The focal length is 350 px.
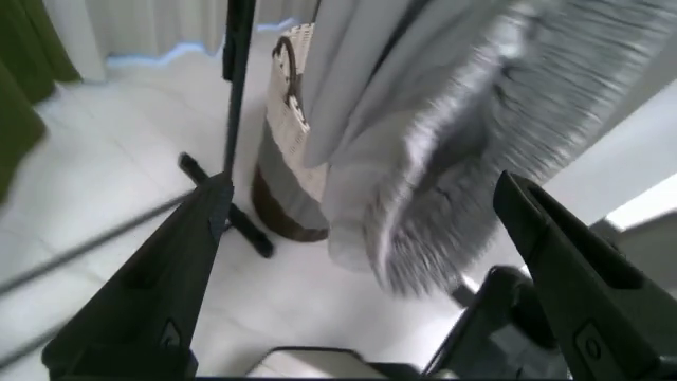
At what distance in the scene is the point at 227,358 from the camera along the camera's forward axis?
76.8 centimetres

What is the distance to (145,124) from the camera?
3.511ft

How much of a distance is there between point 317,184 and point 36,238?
2.265 feet

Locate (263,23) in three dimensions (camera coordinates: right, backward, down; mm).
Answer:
(-334, -1534, -761)

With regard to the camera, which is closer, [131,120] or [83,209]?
[83,209]

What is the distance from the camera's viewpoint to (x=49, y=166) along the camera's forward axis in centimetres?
89.7

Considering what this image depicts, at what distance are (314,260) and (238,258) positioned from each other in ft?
0.684

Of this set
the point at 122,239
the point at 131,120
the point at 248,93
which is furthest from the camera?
the point at 248,93

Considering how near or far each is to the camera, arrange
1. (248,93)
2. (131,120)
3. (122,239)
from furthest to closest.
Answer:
(248,93), (131,120), (122,239)

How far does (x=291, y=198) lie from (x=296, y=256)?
251 millimetres

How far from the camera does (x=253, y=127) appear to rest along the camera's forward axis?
1219 millimetres

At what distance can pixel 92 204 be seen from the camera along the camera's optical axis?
876 millimetres

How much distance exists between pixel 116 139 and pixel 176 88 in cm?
29.7

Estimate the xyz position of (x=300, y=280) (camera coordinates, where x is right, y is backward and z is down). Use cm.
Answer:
(-10.1, -93.0, 23.7)

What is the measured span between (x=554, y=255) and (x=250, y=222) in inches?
33.68

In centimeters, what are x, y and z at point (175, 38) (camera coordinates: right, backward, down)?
(-60.2, -125.4, -57.0)

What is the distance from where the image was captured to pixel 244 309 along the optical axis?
84.1cm

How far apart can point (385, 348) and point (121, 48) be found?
124.8 centimetres

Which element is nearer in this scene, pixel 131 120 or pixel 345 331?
pixel 345 331

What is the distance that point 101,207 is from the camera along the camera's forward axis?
87.8cm

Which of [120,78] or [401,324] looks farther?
[120,78]

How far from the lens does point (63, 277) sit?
29.90 inches

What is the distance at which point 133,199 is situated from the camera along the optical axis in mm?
920
